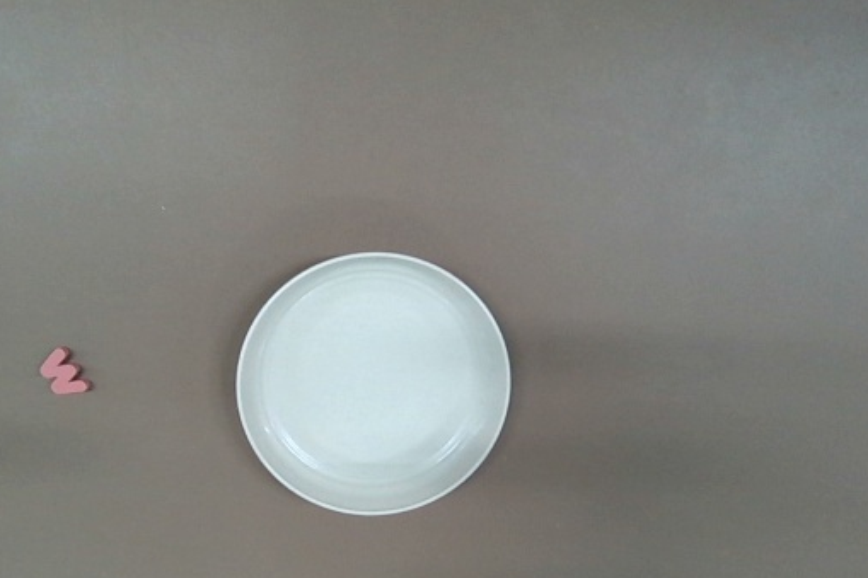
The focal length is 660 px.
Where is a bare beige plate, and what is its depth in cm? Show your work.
Pixel: (372, 382)
Opposite edges: (236, 384), (510, 384)
Size in the image = 510 - 236 = 274 px
Actual size ~ 19.9 cm
Distance = focal length * actual size / size in the image = 660 * 19.9 / 274 = 47.9 cm
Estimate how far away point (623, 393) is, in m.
0.515
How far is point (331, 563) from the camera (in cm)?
54.3
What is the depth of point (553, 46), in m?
0.445
